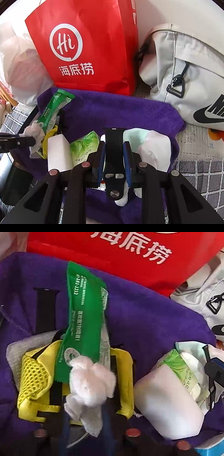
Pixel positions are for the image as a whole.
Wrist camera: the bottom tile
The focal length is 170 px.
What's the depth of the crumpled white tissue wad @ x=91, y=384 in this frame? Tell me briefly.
It's about 10.3 cm away.
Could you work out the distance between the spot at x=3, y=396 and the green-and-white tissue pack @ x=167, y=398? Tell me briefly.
About 14.6 cm apart.
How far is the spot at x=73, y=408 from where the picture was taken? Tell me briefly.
Its depth is about 9.4 cm.
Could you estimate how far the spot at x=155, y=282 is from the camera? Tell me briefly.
Close to 22.7 cm.
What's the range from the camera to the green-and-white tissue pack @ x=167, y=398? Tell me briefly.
I'd say 14.7 cm.
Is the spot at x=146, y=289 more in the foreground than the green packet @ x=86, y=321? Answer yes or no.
No.
